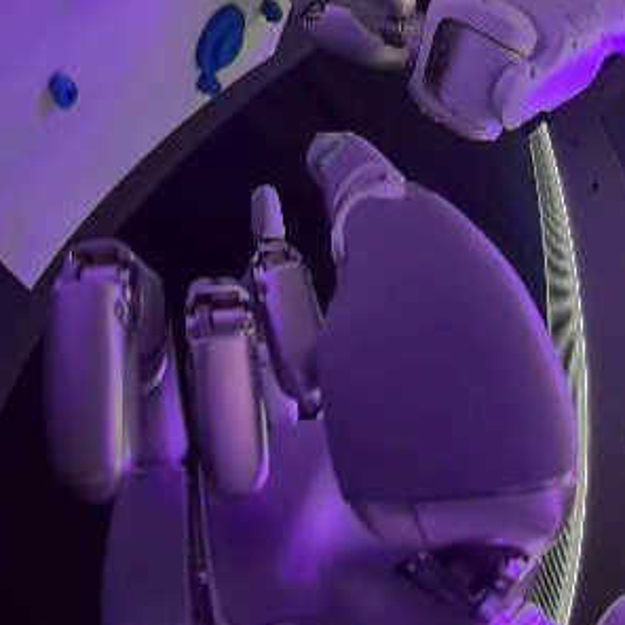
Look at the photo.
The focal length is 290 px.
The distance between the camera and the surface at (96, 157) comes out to 18 cm.
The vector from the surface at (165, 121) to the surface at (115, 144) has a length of 7 cm.
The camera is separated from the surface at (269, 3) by 25 cm.
